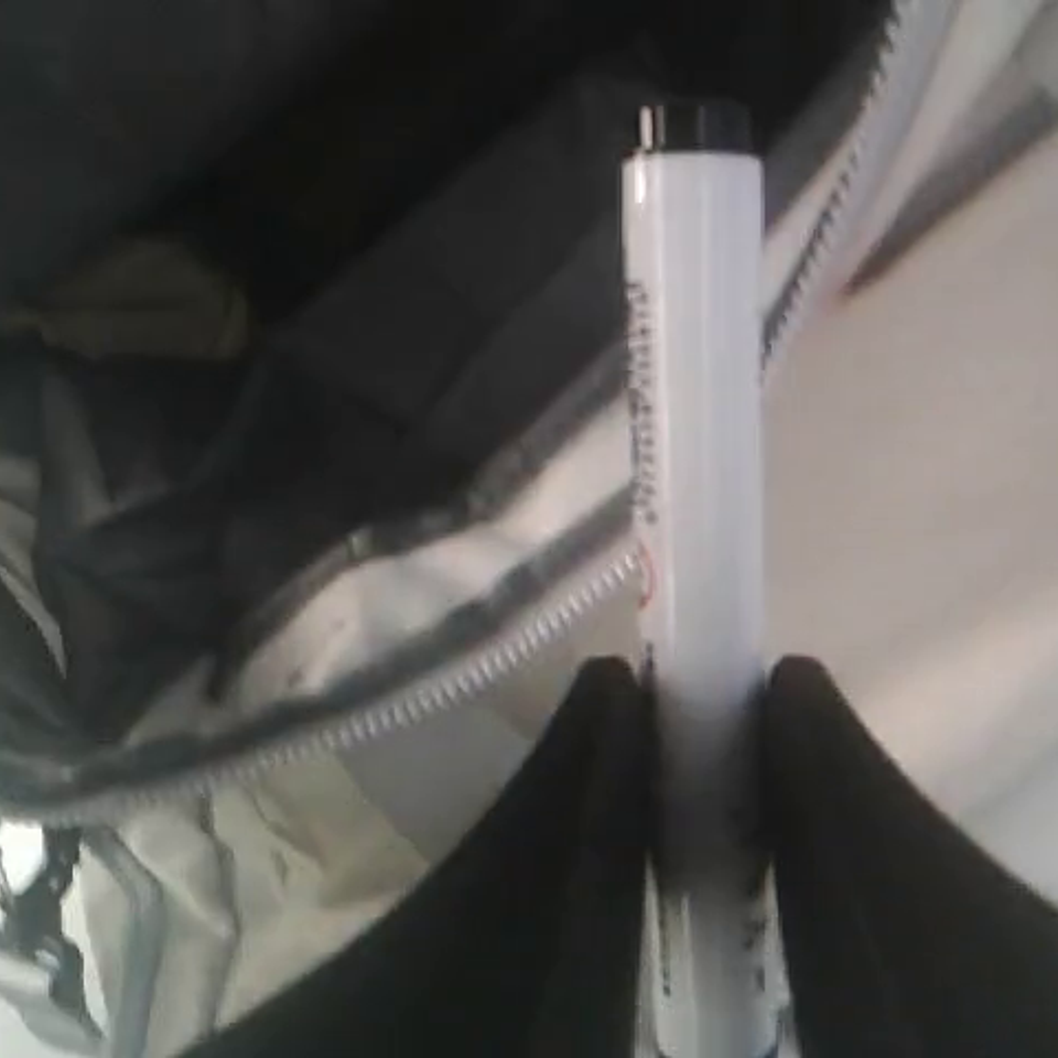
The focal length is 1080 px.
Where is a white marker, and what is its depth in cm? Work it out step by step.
Location: (693, 197)
Edge pixels: (645, 581), (764, 580)
Size in the image = sqrt((764 - 645)**2 + (581 - 580)**2) = 119 px
True size ~ 1.1 cm
Depth = focal length * true size / size in the image = 1080 * 1.1 / 119 = 10.0 cm
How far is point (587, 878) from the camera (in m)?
0.077
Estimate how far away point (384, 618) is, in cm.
24.9
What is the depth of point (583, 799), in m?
0.085
